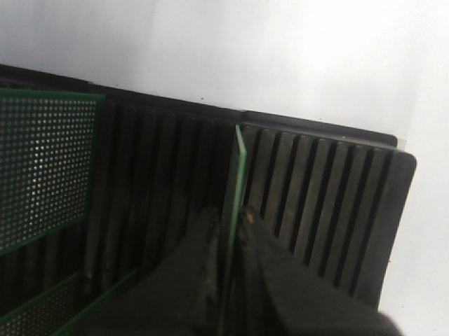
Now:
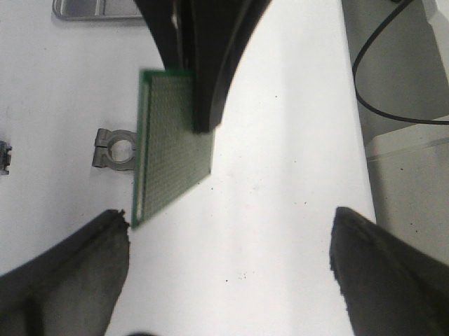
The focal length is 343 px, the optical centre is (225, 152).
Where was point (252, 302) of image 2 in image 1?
out of view
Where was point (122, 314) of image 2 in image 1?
out of view
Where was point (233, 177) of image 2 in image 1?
out of view
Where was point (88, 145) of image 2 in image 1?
out of view
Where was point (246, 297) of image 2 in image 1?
out of view
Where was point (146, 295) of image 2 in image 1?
out of view
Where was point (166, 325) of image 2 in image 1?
out of view
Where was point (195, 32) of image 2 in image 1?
moved
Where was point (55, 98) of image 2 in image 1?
out of view
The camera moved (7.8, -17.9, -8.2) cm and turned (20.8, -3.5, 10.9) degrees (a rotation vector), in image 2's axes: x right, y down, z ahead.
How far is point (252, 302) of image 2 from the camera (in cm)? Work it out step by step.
In image 1: out of view, so can't triangulate
Depth by eye: about 30.1 cm
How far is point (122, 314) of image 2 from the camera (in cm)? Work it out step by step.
In image 1: out of view, so can't triangulate
Depth by eye: about 30.1 cm
